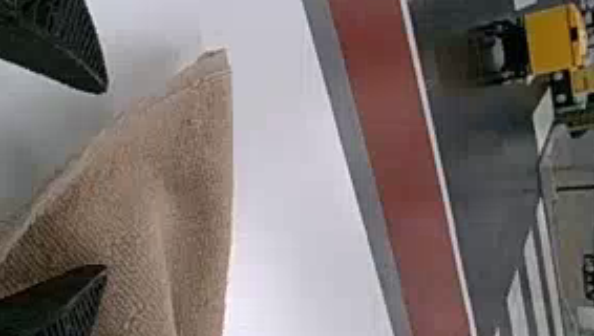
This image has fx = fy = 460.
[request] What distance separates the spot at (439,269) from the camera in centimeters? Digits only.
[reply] 282
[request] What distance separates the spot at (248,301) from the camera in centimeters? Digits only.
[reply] 29
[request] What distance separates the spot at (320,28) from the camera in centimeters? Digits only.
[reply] 195
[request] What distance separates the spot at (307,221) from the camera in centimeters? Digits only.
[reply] 35
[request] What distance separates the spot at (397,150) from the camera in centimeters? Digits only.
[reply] 247
